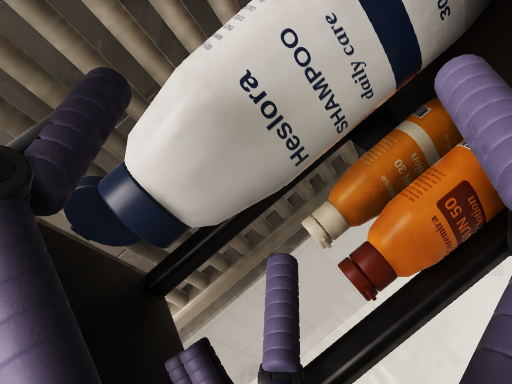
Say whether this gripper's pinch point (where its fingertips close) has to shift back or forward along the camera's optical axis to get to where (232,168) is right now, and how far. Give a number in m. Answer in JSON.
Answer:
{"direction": "forward", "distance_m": 0.025}

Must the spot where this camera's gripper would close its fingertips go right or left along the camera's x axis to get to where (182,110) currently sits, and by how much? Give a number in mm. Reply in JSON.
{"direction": "left", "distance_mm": 36}

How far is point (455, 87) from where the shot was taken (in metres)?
0.094

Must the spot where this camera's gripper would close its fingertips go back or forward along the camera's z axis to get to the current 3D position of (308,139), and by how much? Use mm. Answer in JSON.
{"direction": "forward", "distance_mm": 31}

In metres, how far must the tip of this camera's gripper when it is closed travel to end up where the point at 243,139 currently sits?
0.025

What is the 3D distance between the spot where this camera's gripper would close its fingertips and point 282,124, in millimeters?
27

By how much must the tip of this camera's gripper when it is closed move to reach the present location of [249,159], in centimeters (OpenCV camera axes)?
(-1.1, -0.2, 2.4)

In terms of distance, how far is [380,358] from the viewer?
0.890 feet

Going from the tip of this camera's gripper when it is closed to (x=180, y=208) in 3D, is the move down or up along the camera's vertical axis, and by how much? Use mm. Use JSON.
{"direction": "down", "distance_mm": 19}

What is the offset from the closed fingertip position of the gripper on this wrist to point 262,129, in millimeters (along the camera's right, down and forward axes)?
(-6, -13, 20)

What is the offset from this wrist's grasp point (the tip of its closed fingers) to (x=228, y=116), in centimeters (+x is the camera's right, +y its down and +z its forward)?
(-1.9, -1.7, 1.4)

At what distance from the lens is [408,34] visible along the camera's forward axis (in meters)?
0.152

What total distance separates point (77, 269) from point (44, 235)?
0.125ft

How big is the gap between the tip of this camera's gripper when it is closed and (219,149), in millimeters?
30

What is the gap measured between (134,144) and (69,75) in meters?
0.282

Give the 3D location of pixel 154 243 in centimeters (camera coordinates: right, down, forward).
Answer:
(-4.4, 2.2, 16.3)

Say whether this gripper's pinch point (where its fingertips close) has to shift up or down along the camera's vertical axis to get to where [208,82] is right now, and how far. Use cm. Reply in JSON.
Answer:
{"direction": "up", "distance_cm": 2.9}

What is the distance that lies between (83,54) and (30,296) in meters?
0.273

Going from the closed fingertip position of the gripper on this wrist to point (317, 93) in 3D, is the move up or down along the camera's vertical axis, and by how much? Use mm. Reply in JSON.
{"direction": "up", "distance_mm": 28}

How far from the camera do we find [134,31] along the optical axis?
0.963 feet
